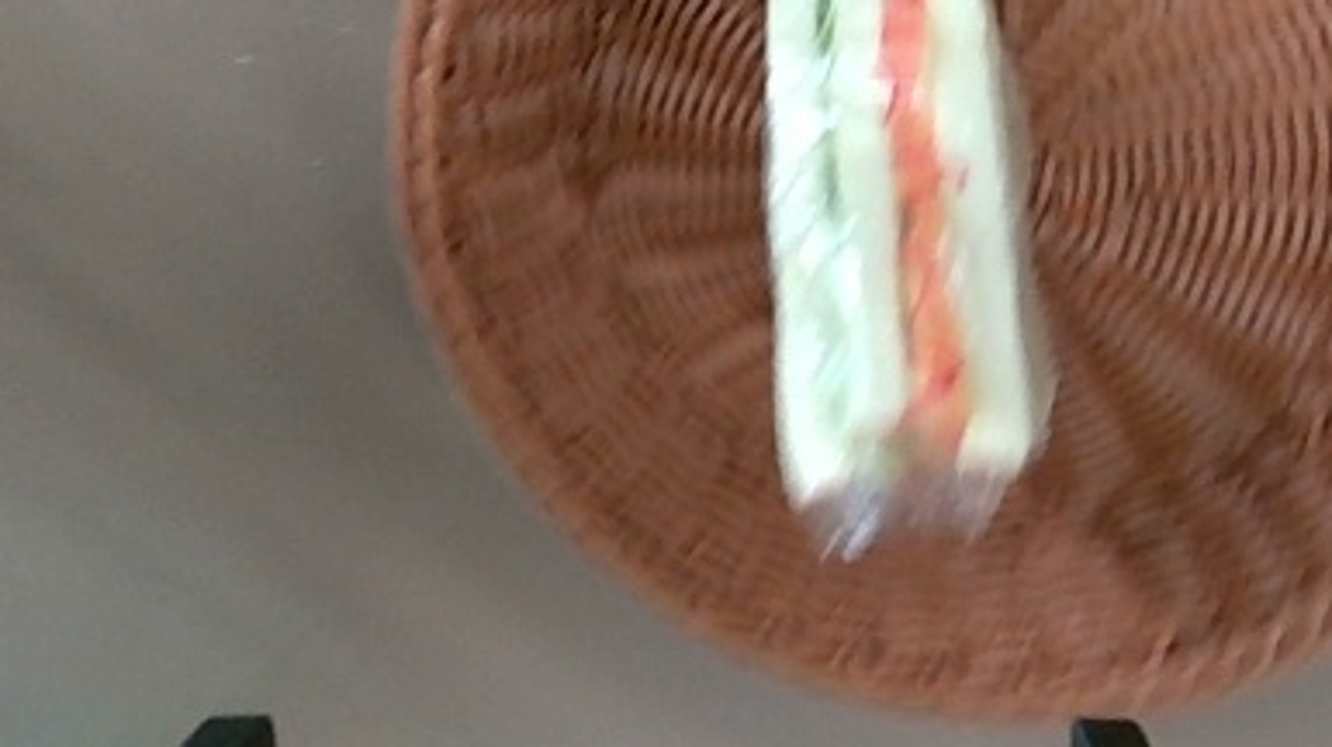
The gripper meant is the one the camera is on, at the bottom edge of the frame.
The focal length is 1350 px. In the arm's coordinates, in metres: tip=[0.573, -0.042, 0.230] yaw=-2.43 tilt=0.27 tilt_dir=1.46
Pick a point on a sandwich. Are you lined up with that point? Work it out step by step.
Sandwich: at (897, 240)
Going straight down, the gripper lands at: (835, 372)
Error right in the image ≈ 0.011 m
Error up in the image ≈ 0.024 m
Image right, in the arm's axes = (cos(yaw), sin(yaw)) = (cos(-2.43), sin(-2.43)) = (-0.757, -0.653)
Image up, in the arm's axes = (-sin(yaw), cos(yaw)) = (0.653, -0.757)
Move = error right * image right + error up * image up = 0.011 * (-0.757, -0.653) + 0.024 * (0.653, -0.757) = (0.007, -0.025) m
Target = tip + move = (0.573, -0.042) + (0.007, -0.025) = (0.580, -0.067) m
Distance to move = sqrt(0.007^2 + (-0.025)^2) = 0.026 m
Lined up (within 0.02 m)? 0.026 >= 0.02, so no
